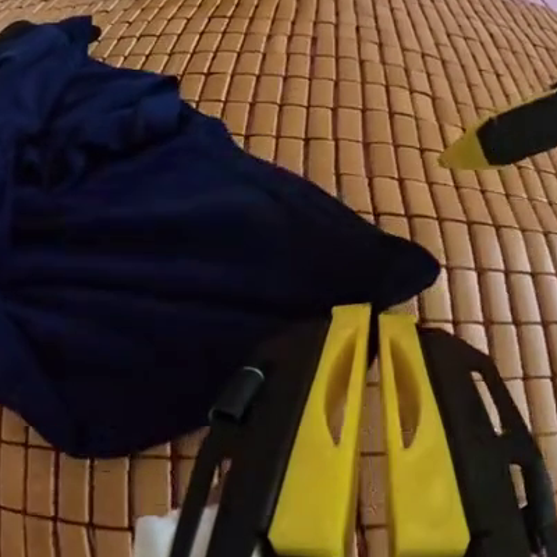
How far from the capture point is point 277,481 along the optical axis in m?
0.069

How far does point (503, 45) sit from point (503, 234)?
0.422m

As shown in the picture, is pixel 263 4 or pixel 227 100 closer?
pixel 227 100

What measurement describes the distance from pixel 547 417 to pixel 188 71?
0.503m

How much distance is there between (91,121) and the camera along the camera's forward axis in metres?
0.321

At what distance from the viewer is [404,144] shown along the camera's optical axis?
14.61 inches

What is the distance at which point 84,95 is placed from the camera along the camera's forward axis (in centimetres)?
33.9

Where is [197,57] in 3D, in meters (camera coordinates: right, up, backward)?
(-0.110, 0.262, -0.439)

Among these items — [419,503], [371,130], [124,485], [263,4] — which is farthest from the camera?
[263,4]

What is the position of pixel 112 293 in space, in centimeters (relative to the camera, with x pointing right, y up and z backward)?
(-11.8, -0.9, -26.9)

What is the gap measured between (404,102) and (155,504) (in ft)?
1.457

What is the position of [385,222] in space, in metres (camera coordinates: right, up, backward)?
(0.088, 0.048, -0.320)

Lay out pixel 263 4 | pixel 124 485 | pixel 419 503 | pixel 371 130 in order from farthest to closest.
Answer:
pixel 263 4 > pixel 371 130 > pixel 124 485 > pixel 419 503

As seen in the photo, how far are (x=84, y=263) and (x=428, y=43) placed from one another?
512 millimetres

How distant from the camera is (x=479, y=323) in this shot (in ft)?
0.912

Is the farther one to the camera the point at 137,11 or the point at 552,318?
the point at 137,11

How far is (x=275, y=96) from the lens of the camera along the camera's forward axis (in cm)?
40.2

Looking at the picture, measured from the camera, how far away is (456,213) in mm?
327

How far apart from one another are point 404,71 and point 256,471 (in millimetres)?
490

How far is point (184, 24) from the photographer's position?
485 millimetres

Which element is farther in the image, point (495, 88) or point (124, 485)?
point (495, 88)

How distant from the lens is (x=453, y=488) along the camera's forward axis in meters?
0.061

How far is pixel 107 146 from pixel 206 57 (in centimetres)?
19.8
